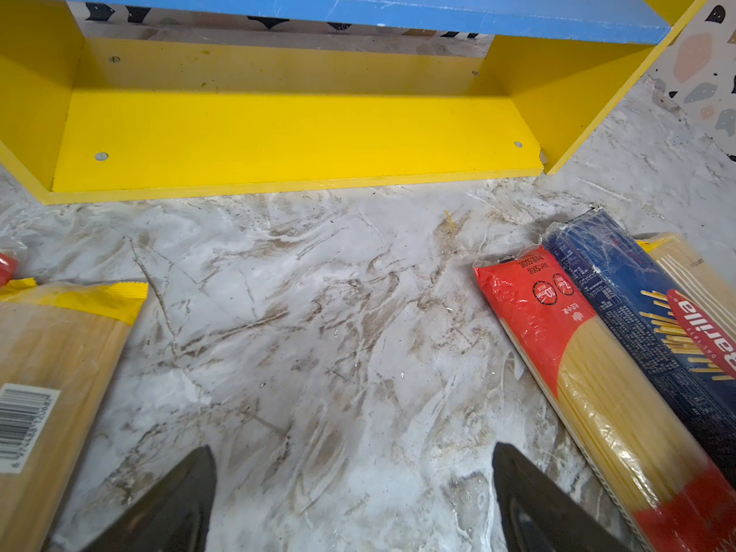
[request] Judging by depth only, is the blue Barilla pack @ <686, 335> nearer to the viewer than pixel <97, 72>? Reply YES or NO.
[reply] YES
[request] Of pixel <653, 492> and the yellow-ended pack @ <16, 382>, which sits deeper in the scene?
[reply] Pixel <653, 492> is the more distant one.
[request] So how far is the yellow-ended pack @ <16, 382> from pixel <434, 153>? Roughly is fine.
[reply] About 0.37 m, straight-line.
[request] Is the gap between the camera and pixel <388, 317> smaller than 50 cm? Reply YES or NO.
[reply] YES
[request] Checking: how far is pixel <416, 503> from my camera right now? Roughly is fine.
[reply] Close to 0.20 m.
